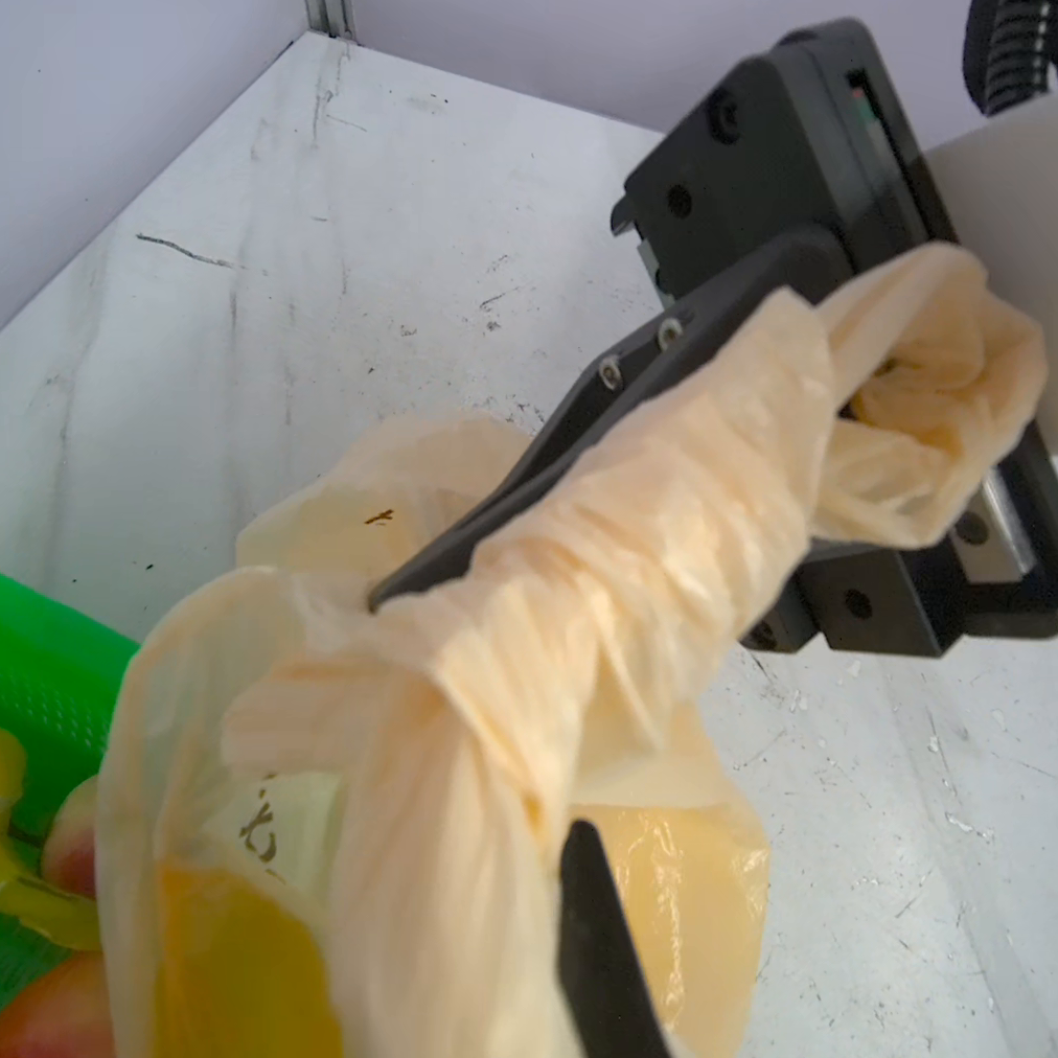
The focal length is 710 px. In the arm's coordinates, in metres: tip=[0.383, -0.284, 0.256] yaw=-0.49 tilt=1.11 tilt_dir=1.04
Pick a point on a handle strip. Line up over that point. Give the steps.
Handle strip: at (659, 544)
Where the gripper would land: (554, 872)
Error right in the picture ≈ 0.008 m
Error up in the picture ≈ 0.021 m
Picture right, in the arm's axes = (cos(yaw), sin(yaw)) = (cos(-0.49), sin(-0.49)) = (0.882, -0.471)
Picture up, in the arm's axes = (-sin(yaw), cos(yaw)) = (0.471, 0.882)
Move = error right · picture right + error up · picture up = 0.008 · (0.882, -0.471) + 0.021 · (0.471, 0.882) = (0.017, 0.015) m
Target = tip + move = (0.383, -0.284) + (0.017, 0.015) = (0.400, -0.269) m
Distance to move = √(0.017² + 0.015²) = 0.023 m
Lined up already (within 0.02 m)? 0.023 ≥ 0.02, so no
